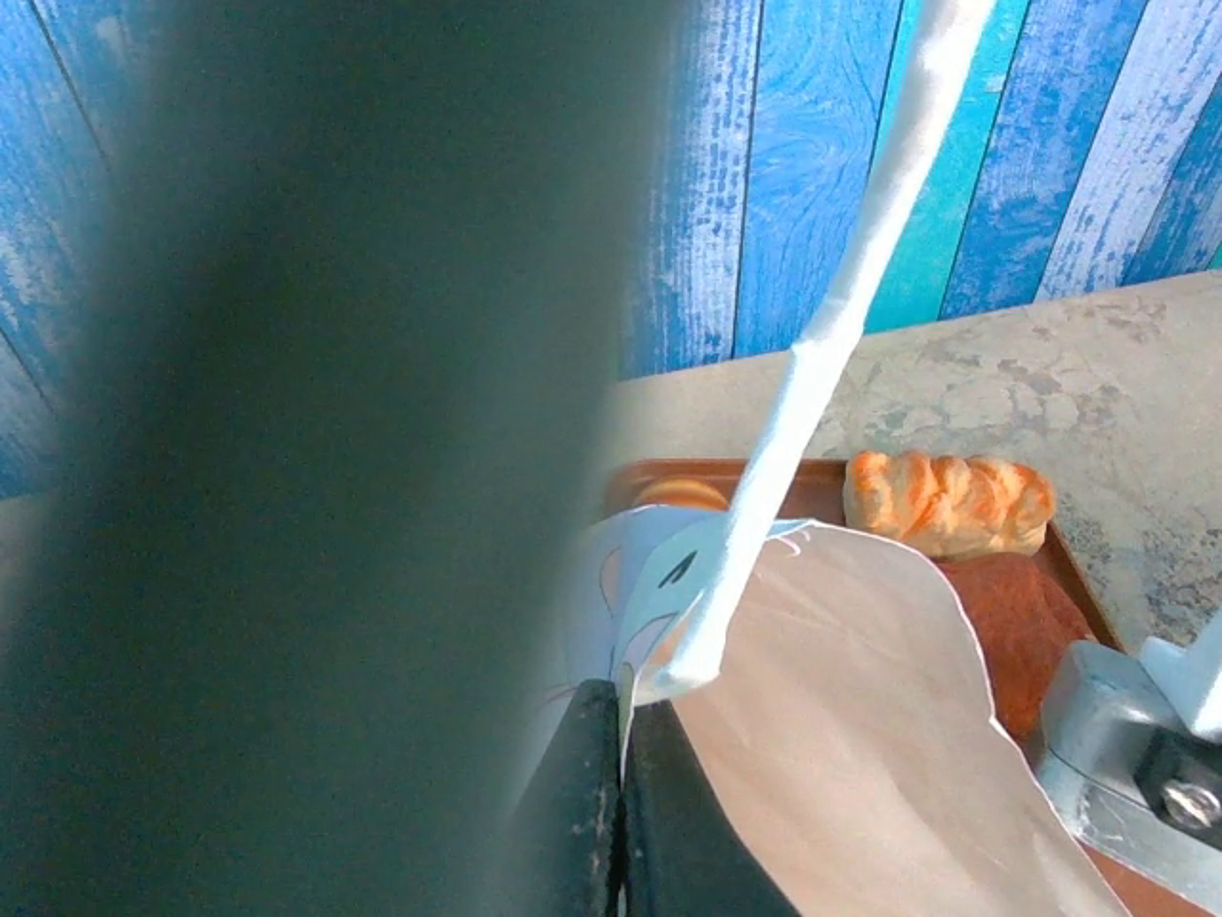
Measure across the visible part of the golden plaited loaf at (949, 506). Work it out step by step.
Physical size ≈ 11.0 cm
Opposite edges: (845, 498), (1053, 515)
Size in pixels = √((1053 − 845)² + (515 − 498)²) = 209 px
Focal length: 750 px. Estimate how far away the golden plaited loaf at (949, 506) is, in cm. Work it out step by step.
Depth = focal length × physical size ÷ size in pixels = 750 × 11.0 ÷ 209 = 39.5 cm
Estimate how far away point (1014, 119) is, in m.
0.536
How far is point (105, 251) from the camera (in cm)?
42.4
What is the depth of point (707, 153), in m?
0.492
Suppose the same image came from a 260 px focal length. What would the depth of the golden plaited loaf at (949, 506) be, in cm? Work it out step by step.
Depth = focal length × physical size ÷ size in pixels = 260 × 11.0 ÷ 209 = 13.7 cm
